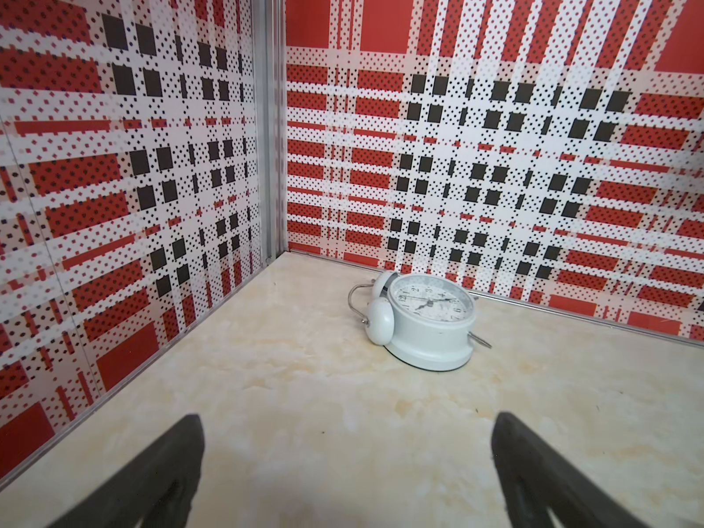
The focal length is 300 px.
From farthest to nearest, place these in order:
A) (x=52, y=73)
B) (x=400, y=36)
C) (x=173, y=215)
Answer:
(x=400, y=36), (x=173, y=215), (x=52, y=73)

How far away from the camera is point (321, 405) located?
270mm

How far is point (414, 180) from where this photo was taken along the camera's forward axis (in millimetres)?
481

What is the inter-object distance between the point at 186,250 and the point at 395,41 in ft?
1.261

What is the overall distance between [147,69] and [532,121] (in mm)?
462

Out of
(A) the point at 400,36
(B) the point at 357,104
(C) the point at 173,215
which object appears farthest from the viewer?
(B) the point at 357,104

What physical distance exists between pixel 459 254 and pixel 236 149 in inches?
15.42

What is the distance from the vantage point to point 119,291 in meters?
0.299

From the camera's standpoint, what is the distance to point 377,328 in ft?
1.051

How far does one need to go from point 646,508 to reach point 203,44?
571mm

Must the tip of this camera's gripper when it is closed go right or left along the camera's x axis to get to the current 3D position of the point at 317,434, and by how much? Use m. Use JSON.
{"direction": "left", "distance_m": 0.027}

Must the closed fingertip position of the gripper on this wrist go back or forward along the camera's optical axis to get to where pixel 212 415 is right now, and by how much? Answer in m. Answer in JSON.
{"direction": "forward", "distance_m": 0.155}

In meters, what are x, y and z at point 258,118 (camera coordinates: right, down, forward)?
(-0.145, -0.212, 0.458)

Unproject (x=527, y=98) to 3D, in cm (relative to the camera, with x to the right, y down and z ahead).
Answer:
(23.4, -20.7, 40.0)

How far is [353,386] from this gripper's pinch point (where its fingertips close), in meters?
0.207

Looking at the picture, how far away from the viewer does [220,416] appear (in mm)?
251

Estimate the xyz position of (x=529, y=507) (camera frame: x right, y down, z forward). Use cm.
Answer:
(4.8, 6.2, 8.2)

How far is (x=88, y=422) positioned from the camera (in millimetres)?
233

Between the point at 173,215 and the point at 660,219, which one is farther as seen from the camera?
the point at 660,219

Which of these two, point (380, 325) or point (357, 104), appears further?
point (357, 104)

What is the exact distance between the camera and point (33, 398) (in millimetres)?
243

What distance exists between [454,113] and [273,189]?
0.303m

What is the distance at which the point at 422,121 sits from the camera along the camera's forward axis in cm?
44.1

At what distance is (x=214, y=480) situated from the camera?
0.208 metres

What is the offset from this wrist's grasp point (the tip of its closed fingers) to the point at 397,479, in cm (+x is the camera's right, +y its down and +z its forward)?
(3.6, 10.1, 12.7)

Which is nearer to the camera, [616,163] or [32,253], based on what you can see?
[32,253]

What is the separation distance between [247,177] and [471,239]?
380mm
